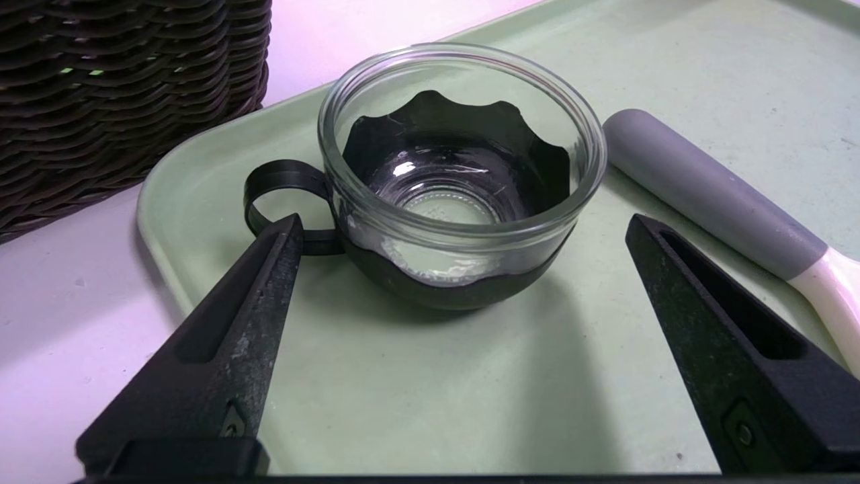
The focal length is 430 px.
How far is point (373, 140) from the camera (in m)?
0.141
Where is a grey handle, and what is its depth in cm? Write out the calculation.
Location: (661, 160)
Opposite edges: (692, 219), (727, 169)
Apparent size = sqrt((727 - 692)^2 + (219 - 169)^2) = 61 px
Real size: about 2.1 cm
Distance = focal length * real size / apparent size = 430 * 2.1 / 61 = 14.8 cm
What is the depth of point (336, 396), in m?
0.124
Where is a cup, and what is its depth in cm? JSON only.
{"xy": [461, 133], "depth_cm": 15.2}
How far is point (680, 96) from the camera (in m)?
0.214
